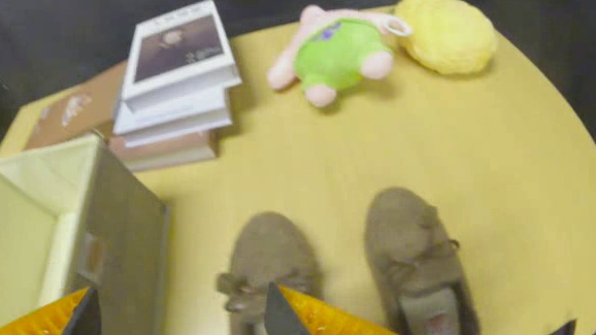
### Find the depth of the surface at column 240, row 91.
roughly 56.1 cm

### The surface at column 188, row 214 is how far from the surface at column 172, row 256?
roughly 6.5 cm

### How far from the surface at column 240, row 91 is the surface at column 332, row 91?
roughly 18.3 cm

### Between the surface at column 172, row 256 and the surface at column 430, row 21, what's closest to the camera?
the surface at column 172, row 256

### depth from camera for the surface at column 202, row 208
roughly 40.2 cm

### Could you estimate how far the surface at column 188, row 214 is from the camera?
roughly 39.6 cm

